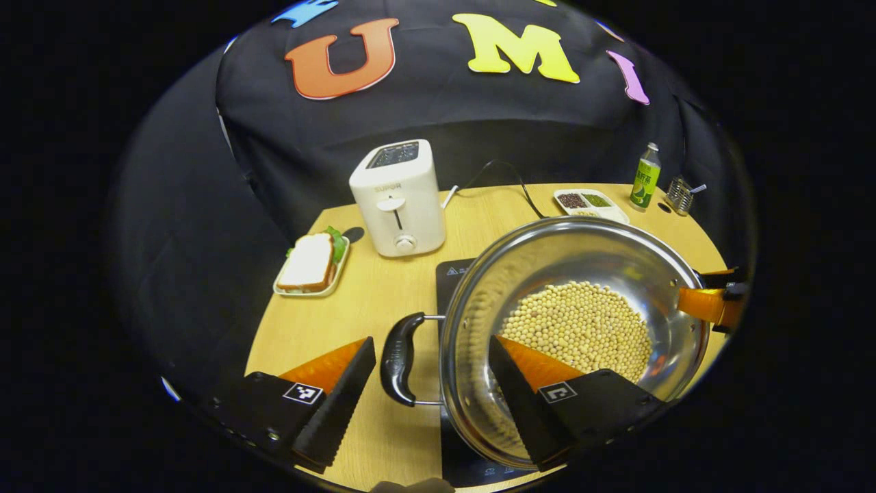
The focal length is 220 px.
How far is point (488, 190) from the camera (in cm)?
51.8
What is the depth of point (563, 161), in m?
0.518
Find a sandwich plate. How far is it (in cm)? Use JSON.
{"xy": [281, 292], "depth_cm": 31.5}
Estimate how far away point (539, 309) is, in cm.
19.8
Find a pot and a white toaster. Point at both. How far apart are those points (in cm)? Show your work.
Pot: pixel (558, 250), depth ≈ 19.5 cm
White toaster: pixel (393, 182), depth ≈ 26.4 cm
Gap in the image plane ≈ 20.1 cm
Depth gap = 26.4 - 19.5 = 6.9 cm
Total distance = √(gap in the image plane² + depth gap²) = √(20.1² + 6.9²) = 21.3 cm
